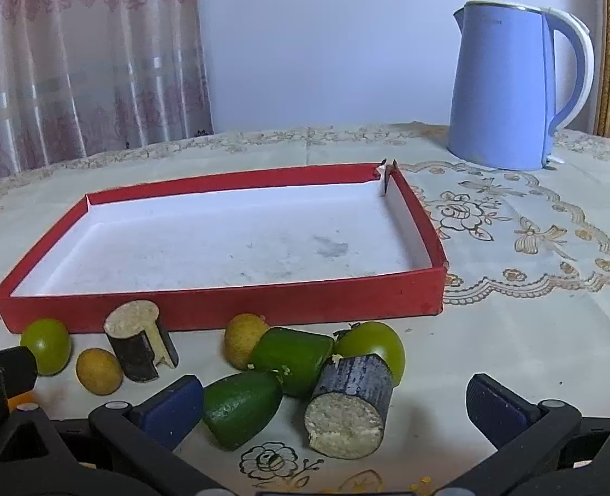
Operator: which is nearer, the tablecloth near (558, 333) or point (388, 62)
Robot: The tablecloth near (558, 333), by the look of it.
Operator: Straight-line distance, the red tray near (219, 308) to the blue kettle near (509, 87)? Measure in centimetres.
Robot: The distance is about 45.0 cm.
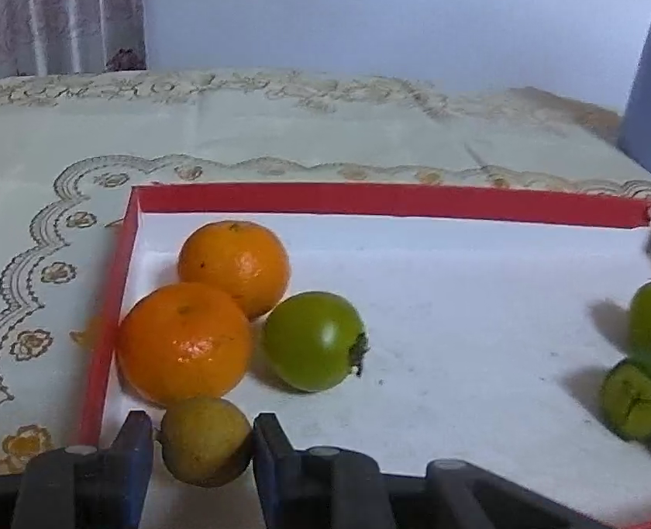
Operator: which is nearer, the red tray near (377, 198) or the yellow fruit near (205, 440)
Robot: The yellow fruit, by the look of it.
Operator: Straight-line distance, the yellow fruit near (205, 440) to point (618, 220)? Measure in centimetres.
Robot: The distance is about 28.9 cm.
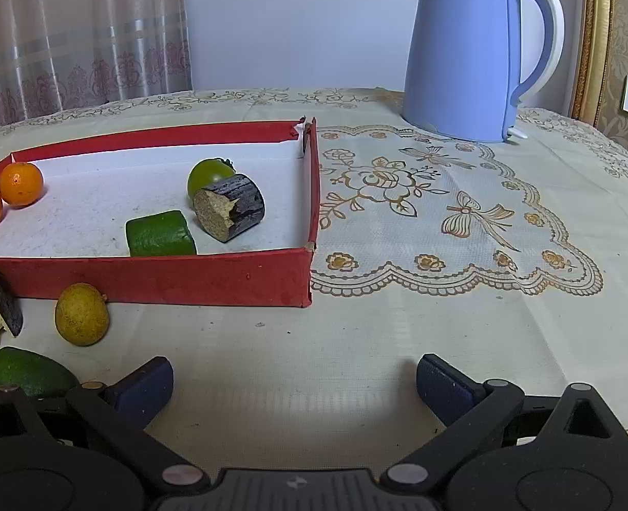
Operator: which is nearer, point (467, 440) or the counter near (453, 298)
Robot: Point (467, 440), by the look of it.
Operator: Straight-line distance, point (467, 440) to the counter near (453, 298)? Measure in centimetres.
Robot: The distance is about 13.8 cm.
